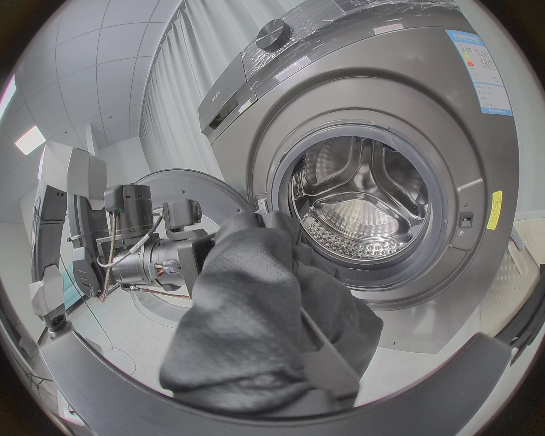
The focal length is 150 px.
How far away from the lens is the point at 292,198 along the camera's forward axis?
0.385 m

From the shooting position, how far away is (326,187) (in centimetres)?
54.4

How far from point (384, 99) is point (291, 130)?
15.0cm

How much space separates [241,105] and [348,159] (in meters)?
0.367

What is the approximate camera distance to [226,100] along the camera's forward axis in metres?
0.249

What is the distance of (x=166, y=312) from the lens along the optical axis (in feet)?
1.000

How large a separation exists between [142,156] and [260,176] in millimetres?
4821

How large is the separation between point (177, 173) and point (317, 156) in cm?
46.0

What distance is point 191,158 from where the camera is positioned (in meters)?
1.428

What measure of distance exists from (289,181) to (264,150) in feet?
0.311

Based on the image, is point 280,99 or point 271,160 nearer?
point 280,99

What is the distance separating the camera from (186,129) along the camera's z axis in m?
1.254

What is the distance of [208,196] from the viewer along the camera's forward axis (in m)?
0.308

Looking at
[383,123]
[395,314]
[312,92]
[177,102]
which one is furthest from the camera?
[177,102]

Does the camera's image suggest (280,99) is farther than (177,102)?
No

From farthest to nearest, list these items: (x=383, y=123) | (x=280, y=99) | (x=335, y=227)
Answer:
(x=335, y=227) > (x=280, y=99) > (x=383, y=123)

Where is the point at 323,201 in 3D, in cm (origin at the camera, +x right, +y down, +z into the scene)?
(21.0, -6.5, 58.8)

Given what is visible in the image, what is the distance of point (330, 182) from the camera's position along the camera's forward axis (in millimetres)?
521

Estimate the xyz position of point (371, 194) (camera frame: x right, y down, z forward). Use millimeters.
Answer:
(336, -78, 440)

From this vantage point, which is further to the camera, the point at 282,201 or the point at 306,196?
the point at 306,196

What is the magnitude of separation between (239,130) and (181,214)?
231 mm

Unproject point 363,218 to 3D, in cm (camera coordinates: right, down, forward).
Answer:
(34.2, 0.4, 50.1)

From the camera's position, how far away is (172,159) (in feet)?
5.965
